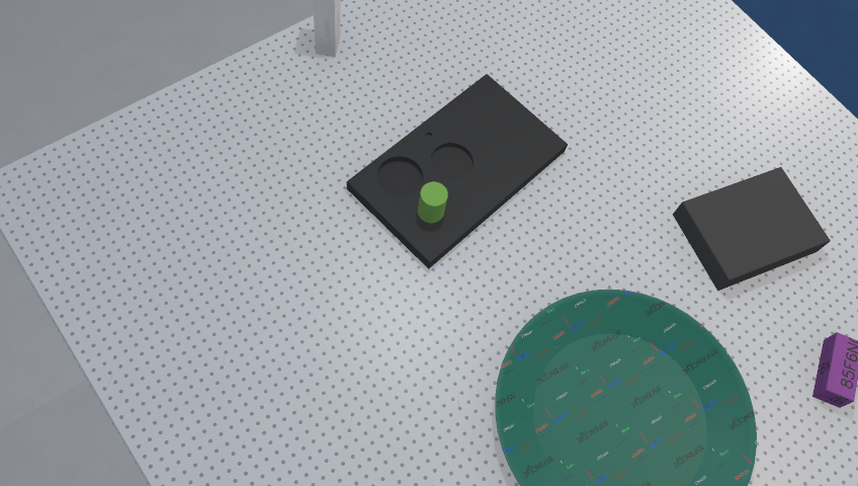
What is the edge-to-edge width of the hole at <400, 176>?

4.7 cm

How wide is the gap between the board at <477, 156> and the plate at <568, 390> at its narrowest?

10.6 cm

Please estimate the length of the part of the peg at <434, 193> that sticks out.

3.6 cm

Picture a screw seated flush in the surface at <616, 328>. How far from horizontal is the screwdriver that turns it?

66°

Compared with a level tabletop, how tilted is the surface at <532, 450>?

25°

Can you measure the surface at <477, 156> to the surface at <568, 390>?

25.3 cm

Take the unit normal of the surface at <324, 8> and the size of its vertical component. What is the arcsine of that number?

0°

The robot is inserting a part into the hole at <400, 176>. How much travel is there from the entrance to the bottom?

0.9 cm

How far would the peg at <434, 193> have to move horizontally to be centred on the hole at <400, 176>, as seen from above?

4.9 cm

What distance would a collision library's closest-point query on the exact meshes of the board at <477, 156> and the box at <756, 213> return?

12.9 cm

